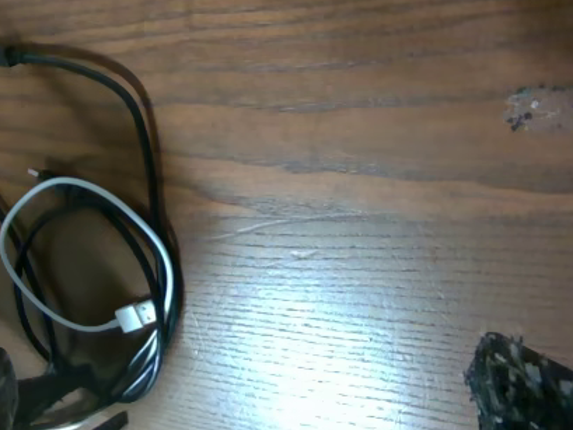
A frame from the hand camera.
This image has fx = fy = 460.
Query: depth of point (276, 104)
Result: Roughly 199 millimetres.
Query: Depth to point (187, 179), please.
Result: Roughly 218 millimetres.
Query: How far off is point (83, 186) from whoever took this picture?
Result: Roughly 232 millimetres.
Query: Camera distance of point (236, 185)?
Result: Roughly 212 millimetres.
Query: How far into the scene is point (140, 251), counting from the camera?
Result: Roughly 232 millimetres.
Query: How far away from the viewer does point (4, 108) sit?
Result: Roughly 235 millimetres.
